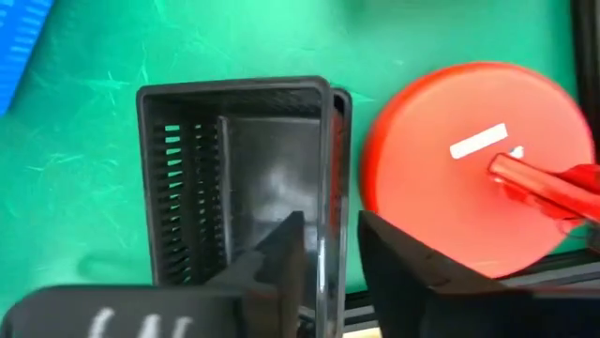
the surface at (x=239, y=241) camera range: 22.8 centimeters.
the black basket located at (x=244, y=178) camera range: 22.1 centimeters.
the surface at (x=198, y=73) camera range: 21.4 centimeters.
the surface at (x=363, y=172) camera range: 21.1 centimeters.
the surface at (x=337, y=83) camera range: 21.2 centimeters.
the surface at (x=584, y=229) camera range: 22.2 centimeters.
